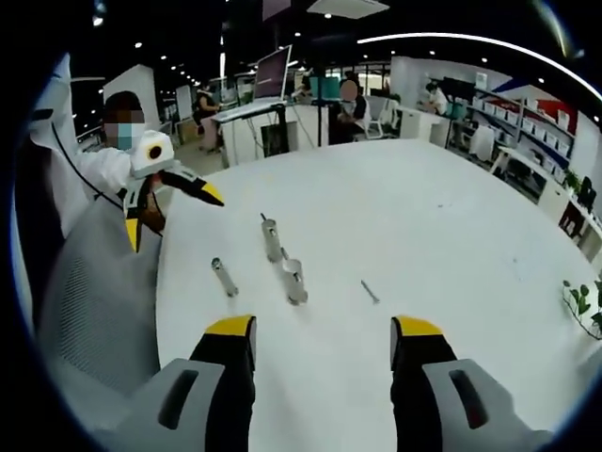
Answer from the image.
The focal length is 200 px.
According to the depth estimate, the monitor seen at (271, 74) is sixty-two centimetres from the camera.
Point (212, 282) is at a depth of twenty-six centimetres.
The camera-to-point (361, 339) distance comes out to nineteen centimetres.
